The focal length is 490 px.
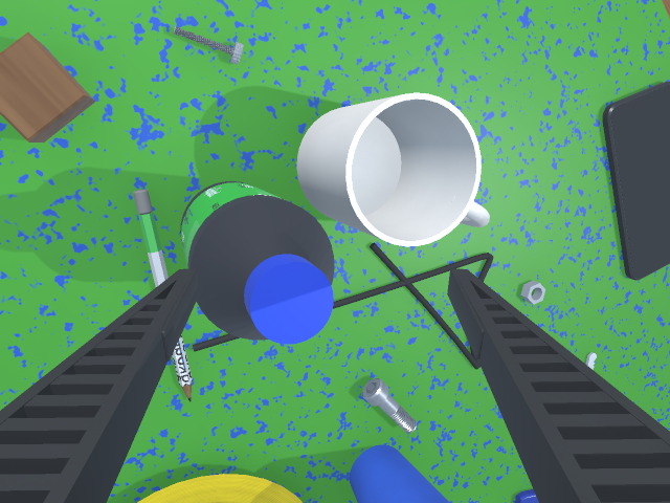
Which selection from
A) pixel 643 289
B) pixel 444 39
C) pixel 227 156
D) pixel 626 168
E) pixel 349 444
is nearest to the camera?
pixel 227 156

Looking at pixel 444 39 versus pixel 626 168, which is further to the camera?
pixel 626 168

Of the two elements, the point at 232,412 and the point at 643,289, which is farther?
the point at 643,289

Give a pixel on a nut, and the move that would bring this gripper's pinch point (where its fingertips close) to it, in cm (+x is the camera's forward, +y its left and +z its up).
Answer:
(536, 294), offset (25.1, -17.1, -2.6)

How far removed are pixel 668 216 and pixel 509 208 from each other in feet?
0.54

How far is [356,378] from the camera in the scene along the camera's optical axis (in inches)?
14.59

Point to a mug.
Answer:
(395, 169)

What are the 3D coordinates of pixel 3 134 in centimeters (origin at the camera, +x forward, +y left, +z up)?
(26.7, 18.0, 6.3)

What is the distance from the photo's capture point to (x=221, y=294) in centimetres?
19.4

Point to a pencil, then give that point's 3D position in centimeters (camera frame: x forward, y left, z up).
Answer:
(159, 277), at (30.1, 10.7, -1.6)

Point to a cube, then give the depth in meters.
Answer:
(38, 90), 0.238 meters

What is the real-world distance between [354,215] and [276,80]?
11.7 cm

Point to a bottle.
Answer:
(259,261)

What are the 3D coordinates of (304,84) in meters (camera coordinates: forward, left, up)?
(0.314, 0.020, 0.107)

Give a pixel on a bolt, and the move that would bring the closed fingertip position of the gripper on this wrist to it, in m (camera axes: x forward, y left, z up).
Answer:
(216, 45), offset (0.129, 0.066, 0.129)

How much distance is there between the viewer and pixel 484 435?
424 millimetres

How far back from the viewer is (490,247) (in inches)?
15.24

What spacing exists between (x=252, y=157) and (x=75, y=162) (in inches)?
3.99

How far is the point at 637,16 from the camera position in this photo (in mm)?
389

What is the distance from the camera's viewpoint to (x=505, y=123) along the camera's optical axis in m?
0.37

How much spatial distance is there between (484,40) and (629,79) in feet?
0.47

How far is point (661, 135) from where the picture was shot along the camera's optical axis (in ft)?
1.35

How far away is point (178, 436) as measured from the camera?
1.094 feet
